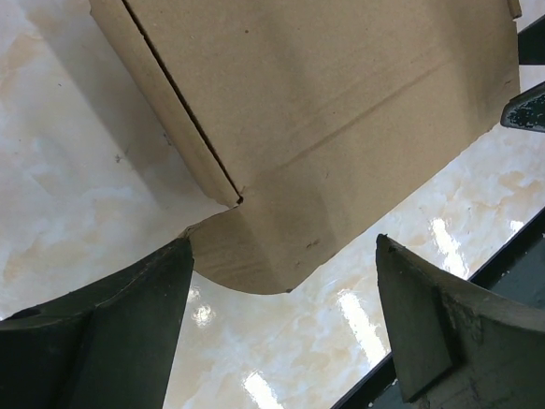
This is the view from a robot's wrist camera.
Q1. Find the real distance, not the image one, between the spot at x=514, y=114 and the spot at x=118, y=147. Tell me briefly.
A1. Estimated: 7.4 inches.

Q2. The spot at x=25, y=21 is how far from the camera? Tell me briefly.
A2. It's about 5.8 inches away.

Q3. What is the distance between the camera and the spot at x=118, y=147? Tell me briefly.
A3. Its depth is about 6.6 inches.

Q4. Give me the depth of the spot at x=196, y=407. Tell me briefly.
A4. Depth: 7.8 inches.

